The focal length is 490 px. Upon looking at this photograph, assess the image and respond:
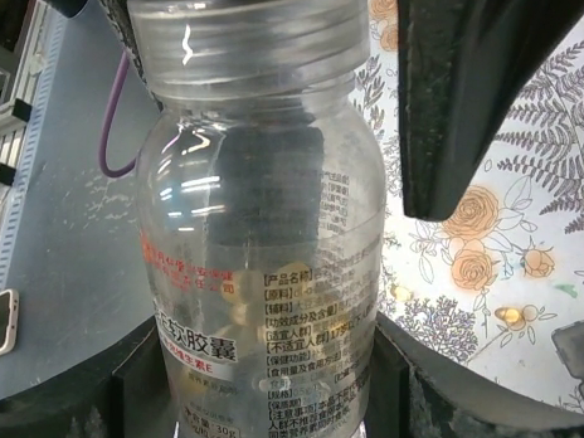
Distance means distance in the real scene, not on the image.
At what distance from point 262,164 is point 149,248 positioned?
2.9cm

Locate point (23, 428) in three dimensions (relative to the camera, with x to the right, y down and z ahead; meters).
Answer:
(-0.033, 0.026, 0.057)

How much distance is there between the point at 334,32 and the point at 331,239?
0.033 m

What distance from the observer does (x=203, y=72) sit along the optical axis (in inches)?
2.90

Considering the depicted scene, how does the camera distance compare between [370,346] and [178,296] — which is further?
[370,346]

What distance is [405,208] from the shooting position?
0.310 ft

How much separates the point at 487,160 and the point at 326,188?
0.302 meters

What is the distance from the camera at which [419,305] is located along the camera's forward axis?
343 mm

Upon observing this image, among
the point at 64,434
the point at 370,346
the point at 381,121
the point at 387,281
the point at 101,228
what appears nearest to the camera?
the point at 64,434

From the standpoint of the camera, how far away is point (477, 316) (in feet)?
1.052

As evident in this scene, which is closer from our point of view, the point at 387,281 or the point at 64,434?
the point at 64,434

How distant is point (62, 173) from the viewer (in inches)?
25.34

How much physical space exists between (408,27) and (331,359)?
60 mm

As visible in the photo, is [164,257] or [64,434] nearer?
[64,434]

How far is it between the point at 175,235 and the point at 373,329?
51mm

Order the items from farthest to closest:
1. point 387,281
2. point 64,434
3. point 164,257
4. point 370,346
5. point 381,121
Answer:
point 381,121 → point 387,281 → point 370,346 → point 164,257 → point 64,434

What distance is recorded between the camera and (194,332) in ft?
0.300

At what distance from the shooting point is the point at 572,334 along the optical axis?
27.1cm

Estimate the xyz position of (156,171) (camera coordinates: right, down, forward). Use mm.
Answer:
(-24, -8, 86)

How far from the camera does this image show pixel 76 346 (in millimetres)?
516

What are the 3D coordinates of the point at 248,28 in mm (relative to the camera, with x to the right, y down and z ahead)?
(-6, -26, 70)

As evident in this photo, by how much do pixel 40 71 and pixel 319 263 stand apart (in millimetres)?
835

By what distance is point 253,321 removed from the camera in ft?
0.285
